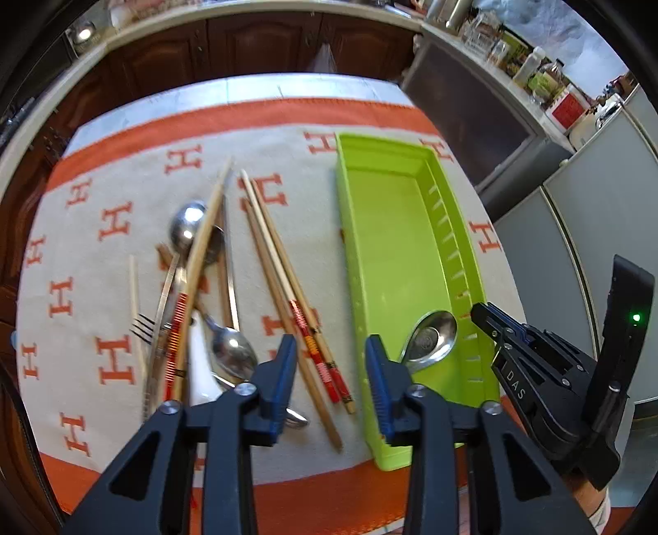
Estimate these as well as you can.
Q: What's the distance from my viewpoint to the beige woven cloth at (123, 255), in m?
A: about 0.190 m
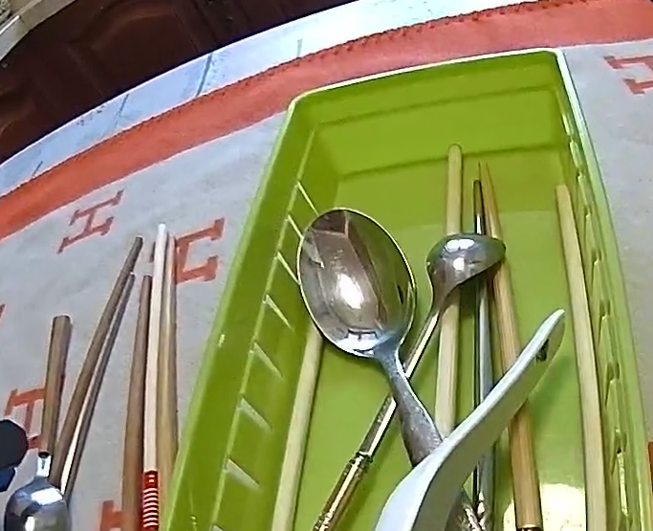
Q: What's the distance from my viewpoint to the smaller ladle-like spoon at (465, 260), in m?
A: about 0.198 m
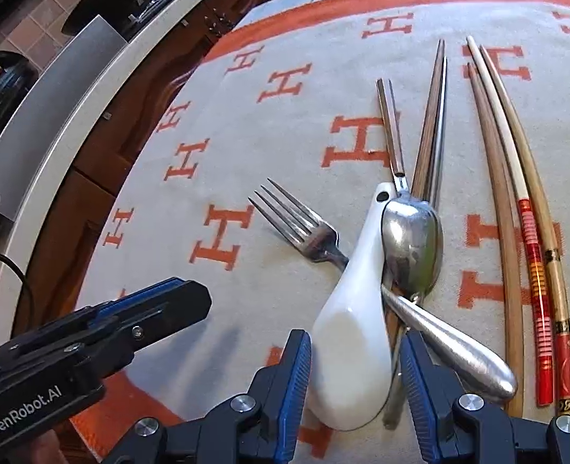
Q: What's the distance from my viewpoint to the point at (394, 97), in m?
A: about 0.195 m
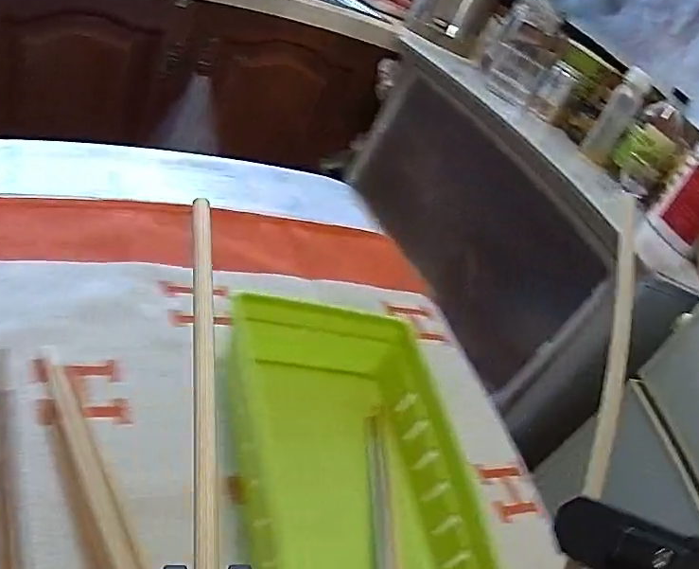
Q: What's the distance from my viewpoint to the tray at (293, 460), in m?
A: about 0.298 m
